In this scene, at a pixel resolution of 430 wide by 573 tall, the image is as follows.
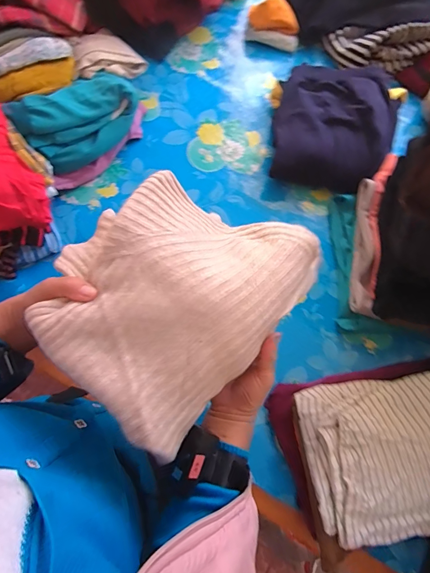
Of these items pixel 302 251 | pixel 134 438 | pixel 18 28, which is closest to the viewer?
pixel 134 438

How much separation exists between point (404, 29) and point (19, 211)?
3.264 feet

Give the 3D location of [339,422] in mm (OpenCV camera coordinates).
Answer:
(205, 224, 568)

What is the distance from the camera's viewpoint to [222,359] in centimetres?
34.3

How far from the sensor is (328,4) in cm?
92.1

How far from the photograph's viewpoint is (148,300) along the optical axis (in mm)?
328

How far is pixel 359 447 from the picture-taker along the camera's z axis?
1.837ft

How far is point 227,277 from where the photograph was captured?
0.352 m

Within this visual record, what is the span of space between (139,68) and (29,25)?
0.243 metres

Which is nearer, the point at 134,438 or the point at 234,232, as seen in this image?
the point at 134,438

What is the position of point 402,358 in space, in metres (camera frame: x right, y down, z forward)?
(0.402, 0.155, 0.743)

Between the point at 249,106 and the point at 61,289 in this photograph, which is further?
the point at 249,106

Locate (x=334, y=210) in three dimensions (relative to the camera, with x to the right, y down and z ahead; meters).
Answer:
(0.284, -0.181, 0.822)

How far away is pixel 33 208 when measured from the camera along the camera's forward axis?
25.85 inches

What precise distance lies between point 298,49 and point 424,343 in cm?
83.6

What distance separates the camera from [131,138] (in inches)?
33.27

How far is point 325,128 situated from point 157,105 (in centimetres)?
42.4

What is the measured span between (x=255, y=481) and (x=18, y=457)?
0.478 metres

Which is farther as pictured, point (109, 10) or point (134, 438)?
point (109, 10)

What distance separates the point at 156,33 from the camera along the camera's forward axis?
36.35 inches

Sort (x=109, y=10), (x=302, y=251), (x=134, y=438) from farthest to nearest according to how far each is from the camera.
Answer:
(x=109, y=10), (x=302, y=251), (x=134, y=438)

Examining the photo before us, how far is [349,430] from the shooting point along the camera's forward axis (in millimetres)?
560

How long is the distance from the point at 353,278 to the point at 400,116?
0.500 metres
